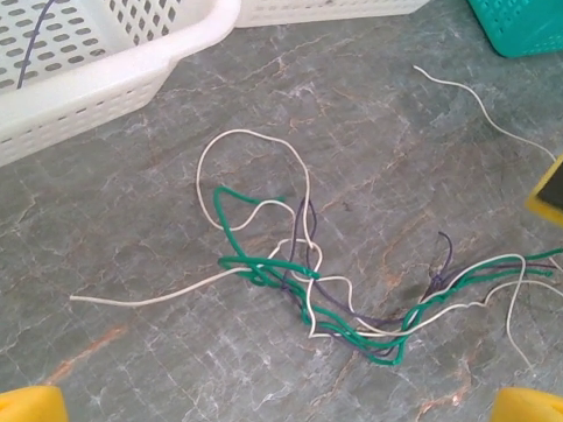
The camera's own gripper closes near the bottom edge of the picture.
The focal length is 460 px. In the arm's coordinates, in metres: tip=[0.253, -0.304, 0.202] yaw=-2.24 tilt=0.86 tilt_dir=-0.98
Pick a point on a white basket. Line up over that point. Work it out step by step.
White basket: at (122, 26)
Going straight down, the gripper lands at: (172, 411)
Gap right in the image ≈ -0.053 m
Gap up in the image ≈ 0.245 m
Image right, in the arm's axes = (cos(yaw), sin(yaw)) = (cos(-2.24), sin(-2.24)) = (-0.620, -0.784)
Image up, in the arm's axes = (-sin(yaw), cos(yaw)) = (0.784, -0.620)
Move = gap right · image right + gap up · image up = -0.053 · (-0.620, -0.784) + 0.245 · (0.784, -0.620) = (0.225, -0.110) m
Target = tip + move = (0.253, -0.304) + (0.225, -0.110) = (0.478, -0.414) m
Length of the move = √(0.225² + (-0.110)²) = 0.250 m
Lined up already (within 0.02 m)? 0.250 ≥ 0.02, so no
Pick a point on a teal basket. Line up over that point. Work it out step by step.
Teal basket: at (537, 6)
Going straight down, the gripper lands at: (172, 411)
Gap right in the image ≈ 0.271 m
Gap up in the image ≈ 0.315 m
Image right, in the arm's axes = (cos(yaw), sin(yaw)) = (cos(-2.24), sin(-2.24)) = (-0.620, -0.784)
Image up, in the arm's axes = (-sin(yaw), cos(yaw)) = (0.784, -0.620)
Move = gap right · image right + gap up · image up = 0.271 · (-0.620, -0.784) + 0.315 · (0.784, -0.620) = (0.079, -0.408) m
Target = tip + move = (0.253, -0.304) + (0.079, -0.408) = (0.332, -0.712) m
Length of the move = √(0.079² + (-0.408)²) = 0.416 m
Lined up already (within 0.02 m)? 0.416 ≥ 0.02, so no
